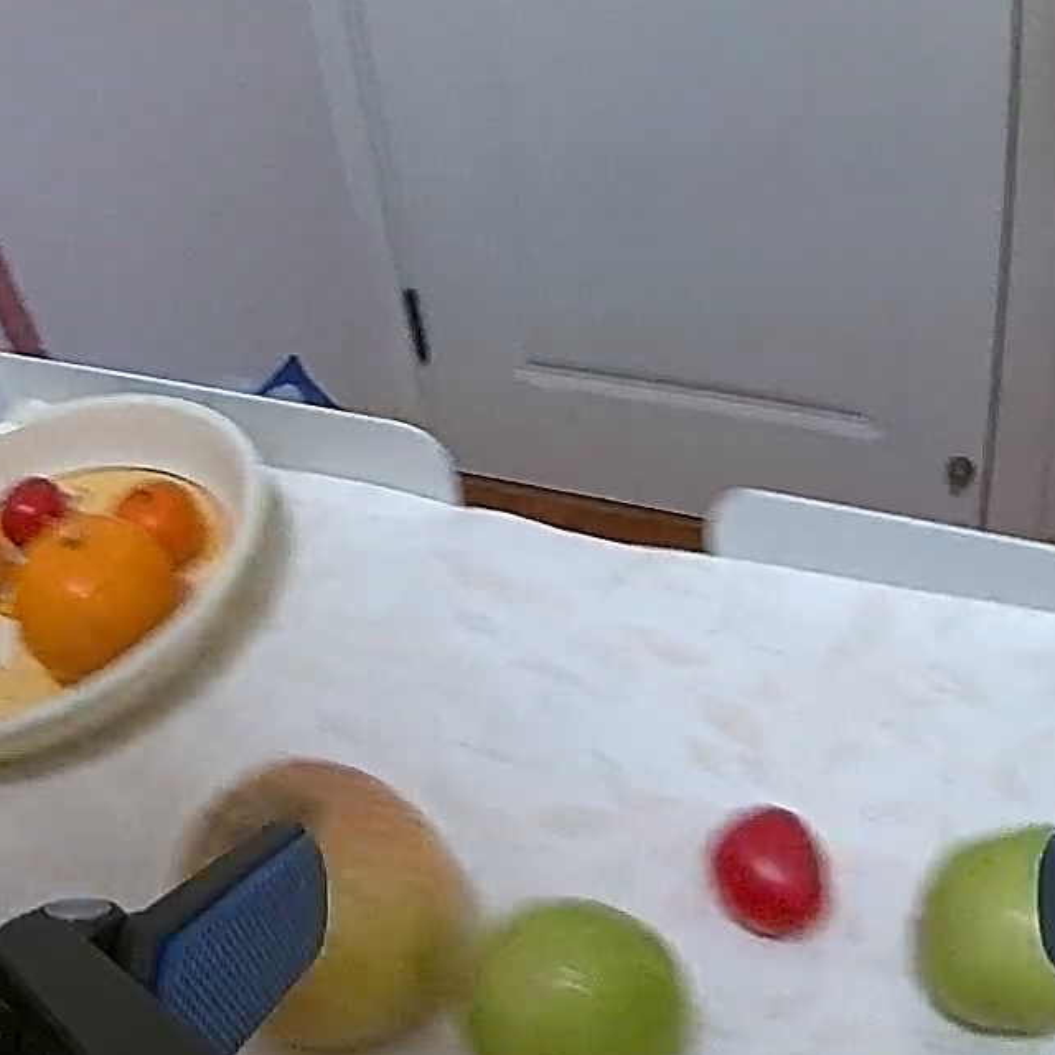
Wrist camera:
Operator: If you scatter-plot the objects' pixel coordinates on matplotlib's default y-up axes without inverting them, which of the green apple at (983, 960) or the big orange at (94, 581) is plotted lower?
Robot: The big orange.
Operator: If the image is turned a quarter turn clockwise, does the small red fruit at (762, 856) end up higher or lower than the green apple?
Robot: Higher.
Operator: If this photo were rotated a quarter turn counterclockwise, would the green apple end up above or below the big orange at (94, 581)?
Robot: Above.
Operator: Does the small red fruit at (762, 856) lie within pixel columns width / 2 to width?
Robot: Yes.
